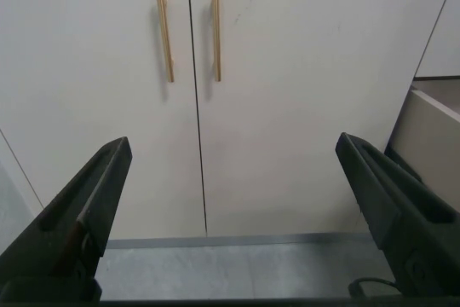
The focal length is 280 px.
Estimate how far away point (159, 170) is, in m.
0.629
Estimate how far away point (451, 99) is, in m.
0.541
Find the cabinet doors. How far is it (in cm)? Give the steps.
Location: (301, 127)
Endpoints: (200, 117), (396, 117)
Apparent size = 396 - 200 = 196 px
Real size ~ 39.9 cm
Distance from the camera = focal length * real size / apparent size = 280 * 39.9 / 196 = 57.0 cm
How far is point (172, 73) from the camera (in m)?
0.474
